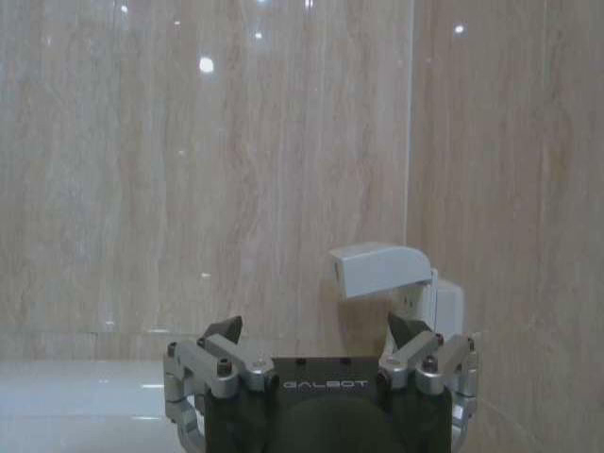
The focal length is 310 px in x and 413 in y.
How far into the scene is pixel (7,220), counting from the camera?
approx. 41.6 centimetres
Say the depth of pixel (499,197).
approx. 29.9 centimetres
Does pixel (100,154) lie beyond 81 centimetres of the camera? Write 1 for yes and 0 for no.
0
How far off is pixel (531,153) from whoever took this picture?
approx. 26.4 centimetres
